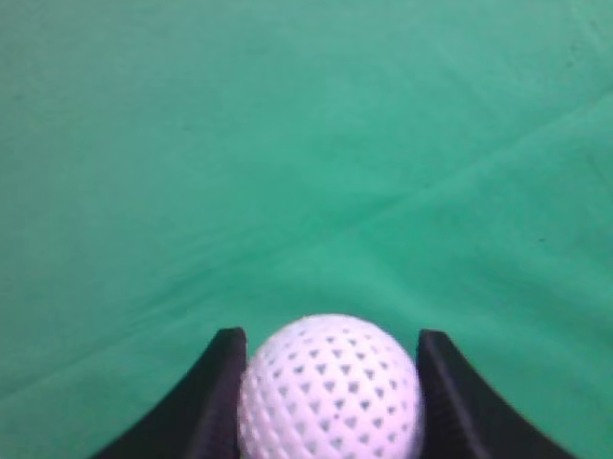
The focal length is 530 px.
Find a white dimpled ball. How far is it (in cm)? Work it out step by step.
Pixel: (331, 410)
Endpoints: (238, 412), (422, 412)
Span in the image = 422 − 238 = 184 px
True span ≈ 3.5 cm
Depth = focal length × true span / span in the image = 530 × 3.5 / 184 = 10.1 cm
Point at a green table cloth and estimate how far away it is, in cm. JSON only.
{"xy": [207, 162], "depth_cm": 21.2}
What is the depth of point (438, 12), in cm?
20.4
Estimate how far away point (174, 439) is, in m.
0.075
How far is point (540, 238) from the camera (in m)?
0.209
